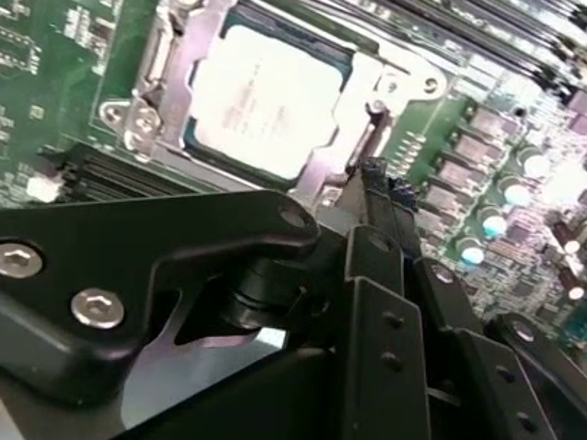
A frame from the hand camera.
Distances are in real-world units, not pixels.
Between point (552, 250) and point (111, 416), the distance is 19 cm.
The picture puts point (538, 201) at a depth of 21 cm.
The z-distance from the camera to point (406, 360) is 8 cm.
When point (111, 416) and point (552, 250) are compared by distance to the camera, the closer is point (111, 416).
